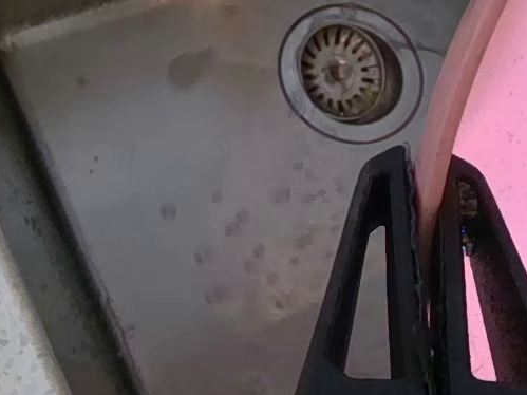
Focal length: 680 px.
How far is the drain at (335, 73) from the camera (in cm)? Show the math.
Real span ≈ 11.5 cm
Endpoints: (280, 73), (420, 73)
Span in pixels = 420 - 280 = 140 px
Depth = focal length · real span / span in pixels = 680 · 11.5 / 140 = 55.9 cm
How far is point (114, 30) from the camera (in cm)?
49.2
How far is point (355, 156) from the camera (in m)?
0.52
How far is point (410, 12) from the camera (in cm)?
56.4
